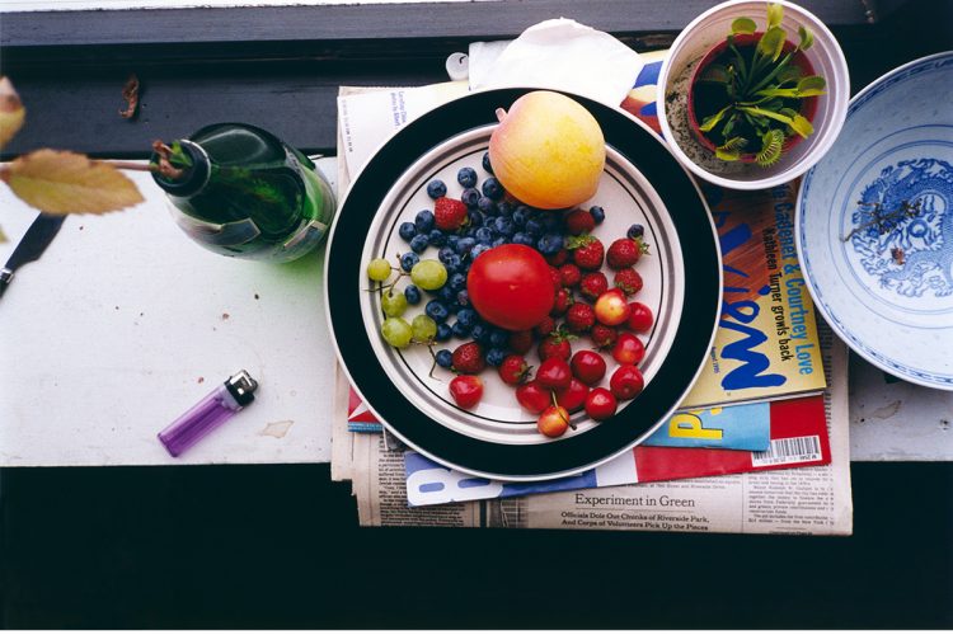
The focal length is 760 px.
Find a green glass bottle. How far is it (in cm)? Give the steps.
Pixel: (247, 193)
Edge pixels: (153, 155), (328, 226)
Apparent size = √((328 - 153)² + (226 - 155)²) = 189 px
True size ≈ 11.3 cm
Depth = focal length × true size / apparent size = 760 × 11.3 / 189 = 45.4 cm
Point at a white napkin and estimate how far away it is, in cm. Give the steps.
Pixel: (558, 61)
Edge pixels: (469, 57), (642, 65)
Apparent size = √((642 - 469)² + (65 - 57)²) = 173 px
True size ≈ 11.9 cm
Depth = focal length × true size / apparent size = 760 × 11.9 / 173 = 52.3 cm
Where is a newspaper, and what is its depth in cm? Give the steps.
Pixel: (618, 502)
Edge pixels: (332, 433), (850, 506)
Apparent size = √((850 - 332)² + (506 - 433)²) = 523 px
True size ≈ 35.6 cm
Depth = focal length × true size / apparent size = 760 × 35.6 / 523 = 51.7 cm
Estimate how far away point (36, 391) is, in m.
0.54
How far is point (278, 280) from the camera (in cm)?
53.4
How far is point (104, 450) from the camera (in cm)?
53.6
